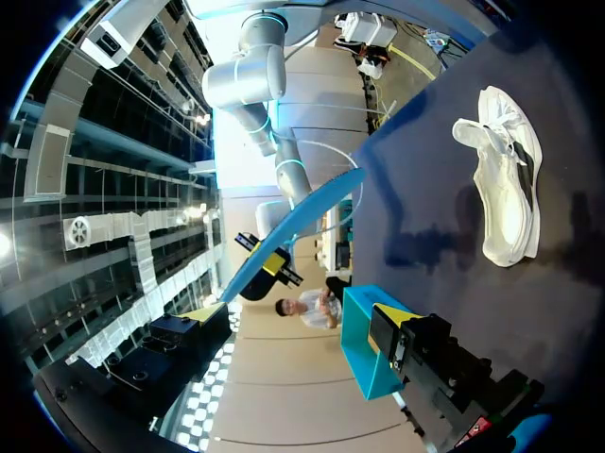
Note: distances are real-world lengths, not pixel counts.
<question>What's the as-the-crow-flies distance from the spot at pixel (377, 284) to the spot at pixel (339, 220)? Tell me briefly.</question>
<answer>Approximately 1.22 meters.</answer>
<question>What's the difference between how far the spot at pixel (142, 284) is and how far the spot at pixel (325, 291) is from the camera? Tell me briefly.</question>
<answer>About 1.27 meters.</answer>
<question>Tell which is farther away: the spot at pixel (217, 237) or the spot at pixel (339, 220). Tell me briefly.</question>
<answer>The spot at pixel (217, 237), it's more distant.</answer>
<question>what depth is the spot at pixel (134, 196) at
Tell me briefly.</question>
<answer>3.64 meters from the camera.</answer>
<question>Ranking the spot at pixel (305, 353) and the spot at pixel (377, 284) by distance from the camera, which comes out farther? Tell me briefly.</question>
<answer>It's the spot at pixel (305, 353).</answer>
